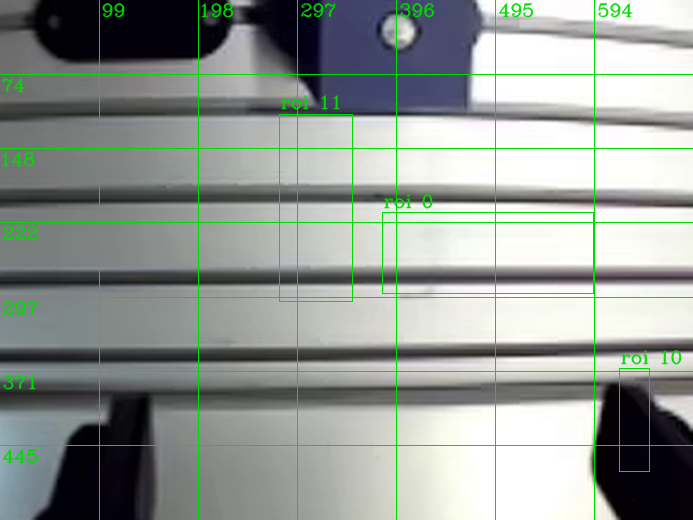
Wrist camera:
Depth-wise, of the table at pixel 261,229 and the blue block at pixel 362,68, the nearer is the blue block.
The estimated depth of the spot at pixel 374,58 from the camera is 430mm.
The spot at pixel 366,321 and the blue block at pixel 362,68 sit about 177mm from each other.
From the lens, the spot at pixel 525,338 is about 573mm away.
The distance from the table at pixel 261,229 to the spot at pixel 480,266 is 133mm.
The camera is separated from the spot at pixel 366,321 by 554mm.
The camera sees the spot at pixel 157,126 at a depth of 496mm.
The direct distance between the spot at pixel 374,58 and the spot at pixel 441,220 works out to 136mm.
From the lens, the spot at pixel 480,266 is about 551mm away.
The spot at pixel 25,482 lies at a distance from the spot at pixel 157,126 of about 243mm.
